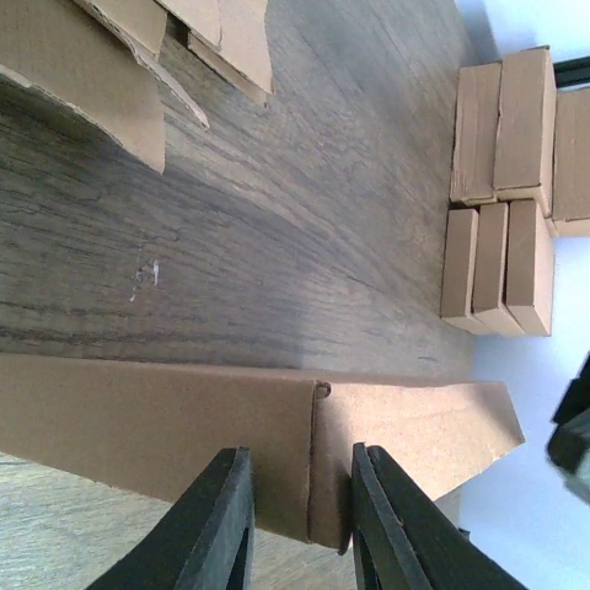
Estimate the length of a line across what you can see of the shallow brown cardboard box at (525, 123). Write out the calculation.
Actual size ≈ 18.4 cm
Edge pixels: (522, 198), (528, 51)
Size in the image = √((528 - 522)² + (198 - 51)²) = 147 px
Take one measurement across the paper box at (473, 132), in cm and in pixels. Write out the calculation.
Actual size ≈ 4.9 cm
Edge pixels: (455, 132), (495, 134)
Size in the image = √((495 - 455)² + (134 - 132)²) = 40 px
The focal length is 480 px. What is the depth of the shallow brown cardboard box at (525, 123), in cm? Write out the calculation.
Depth = focal length × actual size / size in the image = 480 × 18.4 / 147 = 60.1 cm
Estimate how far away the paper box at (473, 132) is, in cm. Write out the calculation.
Depth = focal length × actual size / size in the image = 480 × 4.9 / 40 = 58.8 cm
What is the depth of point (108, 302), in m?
0.202
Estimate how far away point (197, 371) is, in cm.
10.9
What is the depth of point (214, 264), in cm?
25.5
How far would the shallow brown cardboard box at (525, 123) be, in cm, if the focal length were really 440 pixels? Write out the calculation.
Depth = focal length × actual size / size in the image = 440 × 18.4 / 147 = 55.1 cm
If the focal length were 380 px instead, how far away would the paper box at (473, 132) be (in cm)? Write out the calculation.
Depth = focal length × actual size / size in the image = 380 × 4.9 / 40 = 46.6 cm
